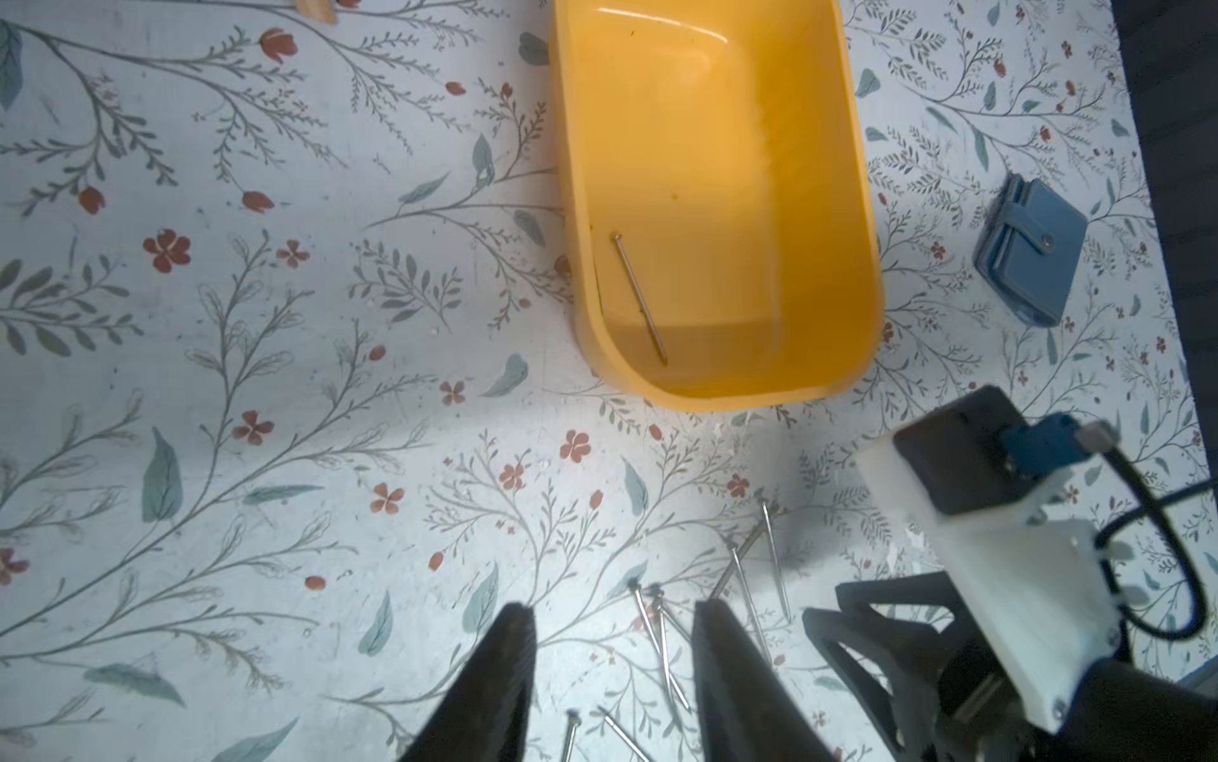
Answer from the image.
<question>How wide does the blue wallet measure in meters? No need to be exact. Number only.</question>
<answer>0.09</answer>
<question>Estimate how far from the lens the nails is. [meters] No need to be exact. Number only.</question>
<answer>0.23</answer>
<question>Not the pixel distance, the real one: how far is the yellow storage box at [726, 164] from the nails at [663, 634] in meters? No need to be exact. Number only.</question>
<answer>0.27</answer>
